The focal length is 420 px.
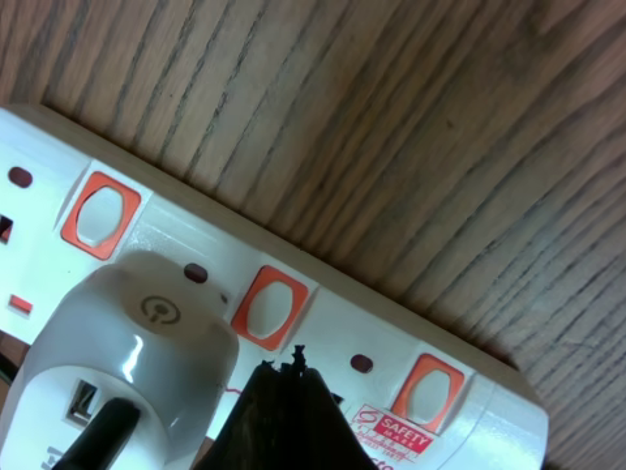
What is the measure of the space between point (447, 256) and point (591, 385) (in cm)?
7.2

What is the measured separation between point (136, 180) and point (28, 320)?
56 millimetres

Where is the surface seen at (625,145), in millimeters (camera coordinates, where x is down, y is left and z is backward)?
(-25, -89, -123)

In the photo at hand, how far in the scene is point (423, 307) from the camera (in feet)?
0.474

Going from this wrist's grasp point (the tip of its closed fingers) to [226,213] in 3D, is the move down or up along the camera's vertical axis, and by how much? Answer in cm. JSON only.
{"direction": "up", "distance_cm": 4.1}

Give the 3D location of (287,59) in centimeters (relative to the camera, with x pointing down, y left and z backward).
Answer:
(-5.0, 0.7, -12.1)

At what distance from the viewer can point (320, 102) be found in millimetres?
124

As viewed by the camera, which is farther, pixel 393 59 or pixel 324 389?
pixel 393 59

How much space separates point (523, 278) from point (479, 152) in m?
0.044

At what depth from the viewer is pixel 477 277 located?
0.456 ft

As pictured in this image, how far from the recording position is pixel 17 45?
0.406 feet

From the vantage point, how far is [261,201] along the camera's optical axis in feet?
0.444

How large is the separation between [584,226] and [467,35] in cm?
6.7

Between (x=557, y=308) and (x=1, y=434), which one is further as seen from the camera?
(x=557, y=308)

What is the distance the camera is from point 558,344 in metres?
0.145

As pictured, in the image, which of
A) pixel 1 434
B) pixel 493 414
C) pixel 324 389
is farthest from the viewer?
pixel 493 414

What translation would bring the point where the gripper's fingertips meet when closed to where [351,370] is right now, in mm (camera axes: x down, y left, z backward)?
(5, -15, -31)

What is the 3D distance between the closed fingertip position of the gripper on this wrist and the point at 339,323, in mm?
33

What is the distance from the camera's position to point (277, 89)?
12.4cm

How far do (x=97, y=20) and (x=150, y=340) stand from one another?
0.095 m

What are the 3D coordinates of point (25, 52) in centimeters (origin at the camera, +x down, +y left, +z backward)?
(-5.6, 8.8, -12.4)

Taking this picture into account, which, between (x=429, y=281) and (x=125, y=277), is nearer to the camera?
(x=125, y=277)

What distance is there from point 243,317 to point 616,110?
0.120m

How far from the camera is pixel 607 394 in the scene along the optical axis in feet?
0.495

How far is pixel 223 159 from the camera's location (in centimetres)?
13.2

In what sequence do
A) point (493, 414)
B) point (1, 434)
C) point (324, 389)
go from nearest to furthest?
point (324, 389) → point (1, 434) → point (493, 414)

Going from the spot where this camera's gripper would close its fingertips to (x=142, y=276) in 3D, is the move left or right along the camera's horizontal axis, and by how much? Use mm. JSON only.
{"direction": "left", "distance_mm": 39}
